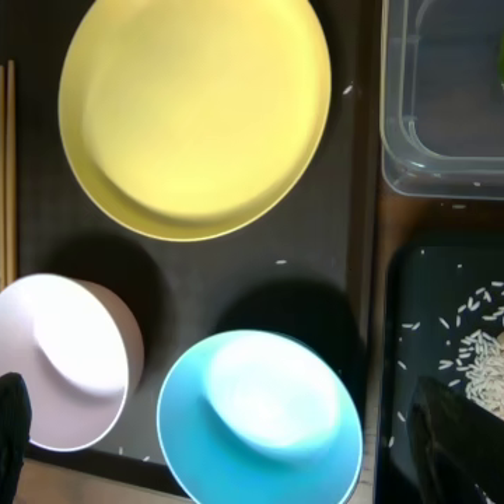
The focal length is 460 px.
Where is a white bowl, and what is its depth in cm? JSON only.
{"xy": [60, 356], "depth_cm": 34.9}
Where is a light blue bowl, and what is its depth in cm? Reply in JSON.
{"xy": [258, 412], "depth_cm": 29.7}
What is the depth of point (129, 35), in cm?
31.4
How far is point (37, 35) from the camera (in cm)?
34.2
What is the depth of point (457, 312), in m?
0.263
